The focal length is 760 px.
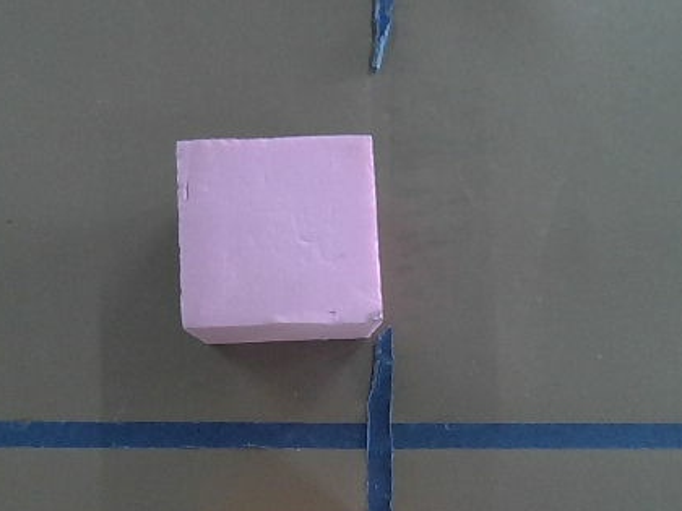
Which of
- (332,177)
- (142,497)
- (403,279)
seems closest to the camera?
(332,177)

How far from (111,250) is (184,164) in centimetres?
7.0

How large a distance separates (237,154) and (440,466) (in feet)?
0.455

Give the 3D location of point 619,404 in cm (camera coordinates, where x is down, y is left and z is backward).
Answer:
(5.8, -10.9, -29.2)

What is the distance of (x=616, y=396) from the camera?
29.3cm

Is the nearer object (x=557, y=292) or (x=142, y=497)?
(x=142, y=497)

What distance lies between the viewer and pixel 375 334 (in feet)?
0.961

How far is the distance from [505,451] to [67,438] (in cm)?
16.5

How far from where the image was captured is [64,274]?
291 mm

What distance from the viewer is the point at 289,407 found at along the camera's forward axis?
28.5 cm

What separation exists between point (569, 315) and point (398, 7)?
0.145 meters

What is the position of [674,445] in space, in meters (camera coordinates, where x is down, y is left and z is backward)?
(0.074, -0.130, -0.290)

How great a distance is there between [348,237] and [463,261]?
7.6 centimetres

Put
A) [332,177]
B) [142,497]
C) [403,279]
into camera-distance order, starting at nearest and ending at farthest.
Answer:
1. [332,177]
2. [142,497]
3. [403,279]

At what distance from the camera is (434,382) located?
0.952ft

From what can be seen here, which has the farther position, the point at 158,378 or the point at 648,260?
the point at 648,260

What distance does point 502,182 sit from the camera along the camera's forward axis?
308 millimetres

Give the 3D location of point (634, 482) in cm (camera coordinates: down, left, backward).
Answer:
(8.8, -11.3, -28.6)

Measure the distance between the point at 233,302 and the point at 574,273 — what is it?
0.144 m

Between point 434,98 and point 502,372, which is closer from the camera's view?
point 502,372

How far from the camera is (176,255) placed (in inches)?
11.59

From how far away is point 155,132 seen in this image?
304mm

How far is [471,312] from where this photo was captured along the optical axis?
297 millimetres
